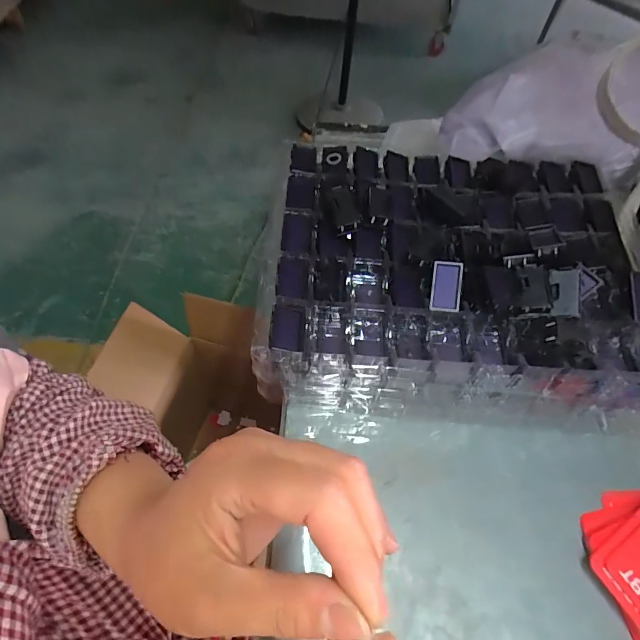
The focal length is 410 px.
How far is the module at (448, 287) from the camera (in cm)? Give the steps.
Opposite edges: (448, 261), (444, 312)
True span: about 4.4 cm
Span in pixels = sqrt((448 - 444)^2 + (312 - 261)^2) = 51 px
Depth = focal length * true span / span in pixels = 410 * 4.4 / 51 = 35.4 cm
